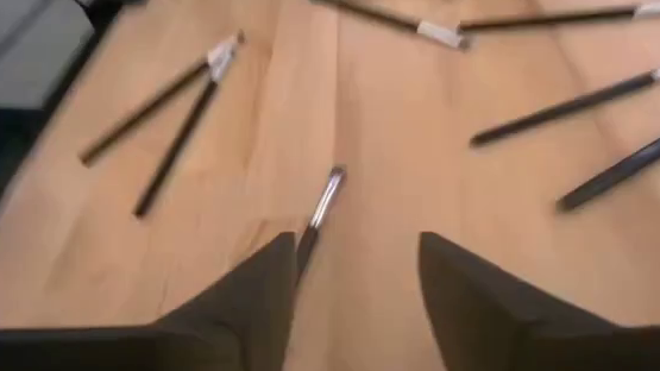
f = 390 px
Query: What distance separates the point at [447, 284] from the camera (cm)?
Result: Roughly 8.7 cm from the viewpoint.
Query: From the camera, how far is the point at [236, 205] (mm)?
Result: I'd say 194 mm.
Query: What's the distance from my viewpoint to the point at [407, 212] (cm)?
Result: That's 17.8 cm.
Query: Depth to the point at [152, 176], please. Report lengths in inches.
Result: The depth is 8.4 in.
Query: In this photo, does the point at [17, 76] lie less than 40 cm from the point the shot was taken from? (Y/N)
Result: Y.
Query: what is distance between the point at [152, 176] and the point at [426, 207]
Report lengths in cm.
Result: They're about 14.8 cm apart.
